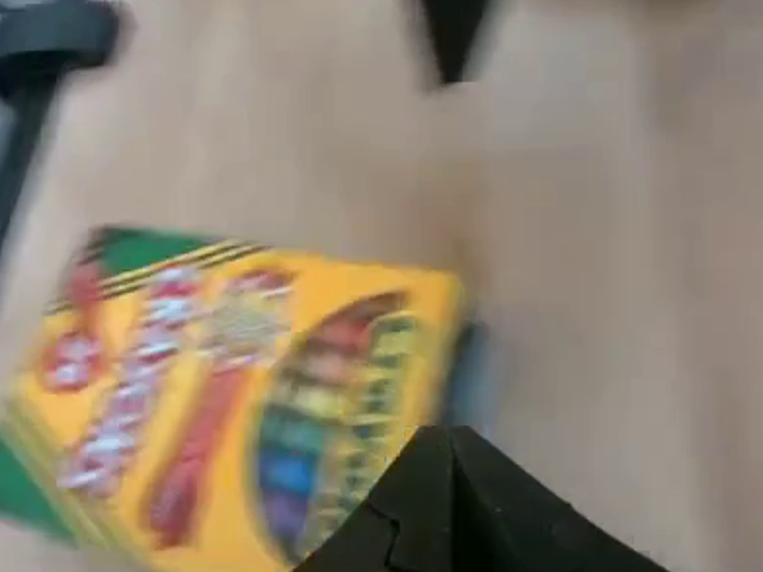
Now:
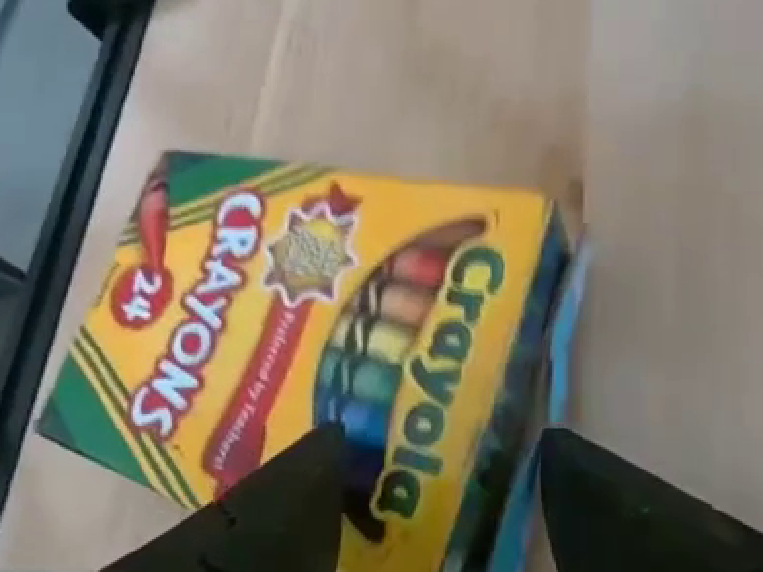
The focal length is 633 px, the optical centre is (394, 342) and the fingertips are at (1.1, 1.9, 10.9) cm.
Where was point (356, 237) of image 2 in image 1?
[287, 307]
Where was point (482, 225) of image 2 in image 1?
[402, 298]
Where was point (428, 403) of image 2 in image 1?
[358, 452]
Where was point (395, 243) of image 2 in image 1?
[324, 313]
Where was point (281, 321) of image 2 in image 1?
[217, 383]
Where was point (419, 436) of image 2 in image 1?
[352, 484]
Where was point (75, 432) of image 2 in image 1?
[4, 497]
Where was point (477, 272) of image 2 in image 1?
[398, 339]
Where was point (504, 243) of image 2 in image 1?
[421, 313]
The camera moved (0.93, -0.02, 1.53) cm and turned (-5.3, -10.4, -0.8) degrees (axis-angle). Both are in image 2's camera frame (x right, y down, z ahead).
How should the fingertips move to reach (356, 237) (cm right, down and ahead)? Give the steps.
Same point in image 1: (287, 307)
Lens distortion: small
Without the rotation = (287, 307) rotated by (5.3, 10.4, 0.8) degrees = (403, 248)
Disparity in x = 403 - 356 = 47 px
Pixels from centre = 403 - 394 = 9 px
Depth = (focal length * move right - pixels from centre * move ahead) / disparity = (633 * 0.93 - 9 * 1.53) / 47 = (588.69 - 13.77) / 47 = 574.92 / 47 = 12.2 cm
Right of the camera = (x - centre x) * depth / focal length = (356 - 394) * 12.2 / 633 = -0.7 cm
Down from the camera = (y - centre y) * depth / focal length = (237 - 342) * 12.2 / 633 = -2.0 cm
From the fingertips = (right, down, depth) - fingertips = (-0.7, -2.0, 12.2) - (1.1, 1.9, 10.9) = (-1.8, -3.9, 1.3) cm
Would the fingertips close on that exact spot? no
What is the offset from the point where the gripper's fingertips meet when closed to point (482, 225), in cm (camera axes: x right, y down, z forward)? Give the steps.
Same point in image 1: (402, 298)
Lens distortion: small
Without the rotation = (402, 298) rotated by (5.3, 10.4, 0.8) degrees = (520, 238)
Disparity in x = 520 - 482 = 38 px
Pixels from centre = 520 - 394 = 126 px
Depth = (focal length * move right - pixels from centre * move ahead) / disparity = (633 * 0.93 - 126 * 1.53) / 38 = (588.69 - 192.78) / 38 = 395.91 / 38 = 10.4 cm
Right of the camera = (x - centre x) * depth / focal length = (482 - 394) * 10.4 / 633 = 1.4 cm
Down from the camera = (y - centre y) * depth / focal length = (225 - 342) * 10.4 / 633 = -1.9 cm
From the fingertips = (right, down, depth) - fingertips = (1.4, -1.9, 10.4) - (1.1, 1.9, 10.9) = (0.3, -3.8, -0.5) cm
Would the fingertips close on that exact spot? no
